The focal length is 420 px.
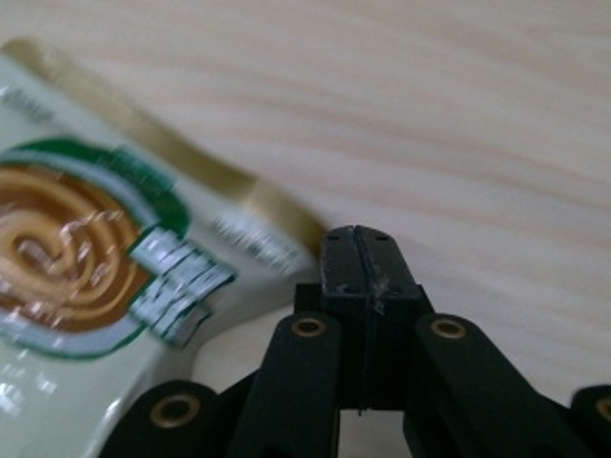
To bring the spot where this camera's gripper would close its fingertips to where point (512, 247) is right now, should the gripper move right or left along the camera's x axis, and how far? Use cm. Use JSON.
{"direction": "right", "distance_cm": 6.9}

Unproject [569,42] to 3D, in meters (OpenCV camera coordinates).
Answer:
(0.121, -0.086, 0.187)

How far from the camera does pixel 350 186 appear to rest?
0.157 meters

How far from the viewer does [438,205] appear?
15.9 centimetres

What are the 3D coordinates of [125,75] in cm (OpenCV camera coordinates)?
(-7.0, -6.0, 16.2)

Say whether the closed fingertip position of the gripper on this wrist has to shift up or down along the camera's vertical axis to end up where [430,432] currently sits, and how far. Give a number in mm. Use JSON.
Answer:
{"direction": "down", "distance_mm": 25}

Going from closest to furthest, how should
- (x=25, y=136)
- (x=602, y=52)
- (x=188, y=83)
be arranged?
(x=25, y=136)
(x=188, y=83)
(x=602, y=52)

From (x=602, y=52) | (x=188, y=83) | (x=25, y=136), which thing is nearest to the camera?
(x=25, y=136)

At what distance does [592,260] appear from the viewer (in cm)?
16.0

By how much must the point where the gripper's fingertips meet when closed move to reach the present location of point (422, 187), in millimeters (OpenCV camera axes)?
(35, -22, 47)

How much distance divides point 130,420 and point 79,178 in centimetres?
10.6

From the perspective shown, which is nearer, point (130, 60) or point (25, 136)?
point (25, 136)

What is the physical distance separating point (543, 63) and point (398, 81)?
0.069m

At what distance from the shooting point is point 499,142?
16.6cm

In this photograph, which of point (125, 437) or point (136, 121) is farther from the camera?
point (136, 121)

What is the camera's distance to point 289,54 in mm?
168

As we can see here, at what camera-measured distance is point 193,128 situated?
15.8 cm

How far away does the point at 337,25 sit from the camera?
17.3cm

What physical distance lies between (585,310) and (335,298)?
13.0 centimetres

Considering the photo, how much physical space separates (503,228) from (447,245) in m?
0.024

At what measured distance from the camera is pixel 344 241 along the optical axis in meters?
0.100

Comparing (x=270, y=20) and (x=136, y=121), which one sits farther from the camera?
(x=270, y=20)

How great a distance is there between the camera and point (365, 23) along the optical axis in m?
0.174

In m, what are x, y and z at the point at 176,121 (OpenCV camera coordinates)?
(-0.049, -0.041, 0.158)

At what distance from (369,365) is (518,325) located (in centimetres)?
10.1

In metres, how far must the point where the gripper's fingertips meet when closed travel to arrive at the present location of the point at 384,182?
0.056
